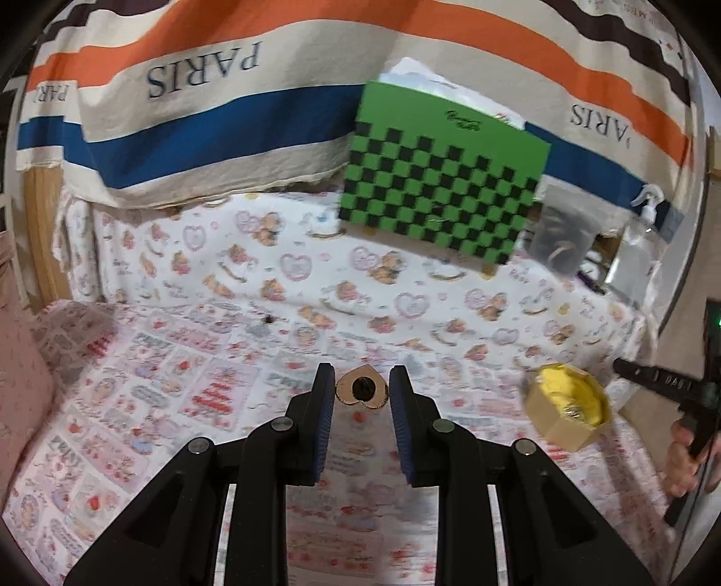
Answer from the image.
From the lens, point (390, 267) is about 11.1 inches away.
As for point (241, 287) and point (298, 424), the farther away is point (241, 287).
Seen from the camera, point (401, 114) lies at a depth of 7.4 inches.
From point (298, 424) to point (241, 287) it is 10.5 inches.
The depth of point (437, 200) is 8.8 inches.
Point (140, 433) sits 6.0 inches from the camera.
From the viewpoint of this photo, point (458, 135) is 7.5 inches away.
